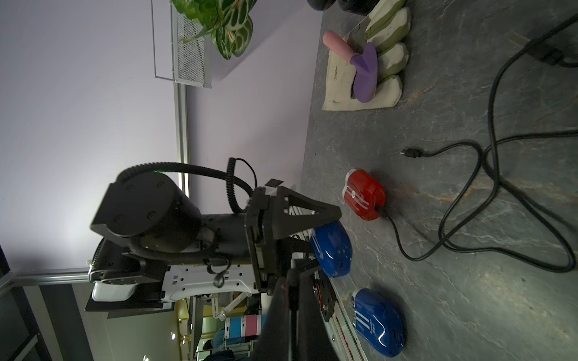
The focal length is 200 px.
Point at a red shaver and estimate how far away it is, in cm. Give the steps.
Location: (365, 194)
Endpoints: (346, 176), (377, 208)
Span in pixels = √((377 - 346)² + (208 - 176)²) = 45 px
Actual span ≈ 6.2 cm
Depth = focal length · actual span / span in pixels = 200 · 6.2 / 45 = 27.6 cm
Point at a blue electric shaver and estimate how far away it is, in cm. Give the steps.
Location: (331, 250)
Endpoints: (316, 257), (350, 243)
Span in pixels = √((350 - 316)² + (257 - 243)²) = 37 px
Actual span ≈ 3.8 cm
Depth = focal length · actual span / span in pixels = 200 · 3.8 / 37 = 20.5 cm
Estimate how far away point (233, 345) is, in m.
1.06
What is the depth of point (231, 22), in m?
0.25
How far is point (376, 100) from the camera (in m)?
0.28
